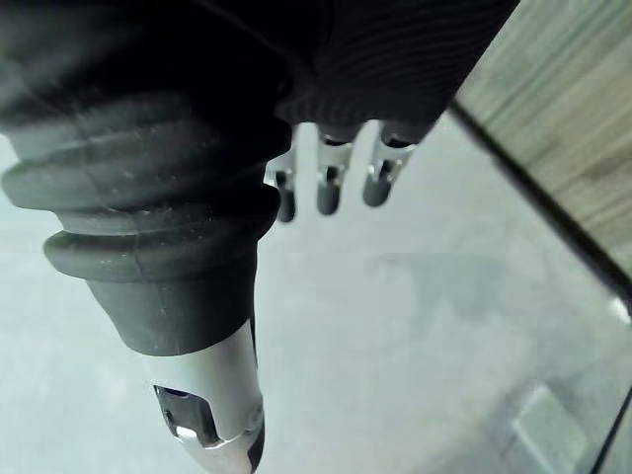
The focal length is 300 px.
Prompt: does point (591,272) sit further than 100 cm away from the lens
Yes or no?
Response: No.

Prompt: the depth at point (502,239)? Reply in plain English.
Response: Point (502,239) sits 51.9 cm from the camera.

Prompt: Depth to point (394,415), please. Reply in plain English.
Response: Along the camera's viewing axis, point (394,415) is 34.4 cm out.

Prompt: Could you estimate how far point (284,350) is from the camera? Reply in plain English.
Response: Relative to the camera, point (284,350) sits at a depth of 34.3 cm.

